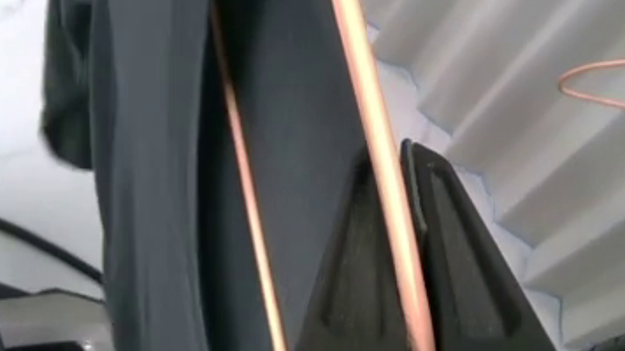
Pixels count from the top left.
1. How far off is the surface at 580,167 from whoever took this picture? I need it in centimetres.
About 131.5 cm
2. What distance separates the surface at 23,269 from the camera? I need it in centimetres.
About 110.3 cm
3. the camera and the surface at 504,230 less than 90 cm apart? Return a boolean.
False
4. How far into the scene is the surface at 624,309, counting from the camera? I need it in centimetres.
About 128.5 cm
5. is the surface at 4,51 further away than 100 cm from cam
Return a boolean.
True
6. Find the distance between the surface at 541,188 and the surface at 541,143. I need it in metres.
About 0.119 m
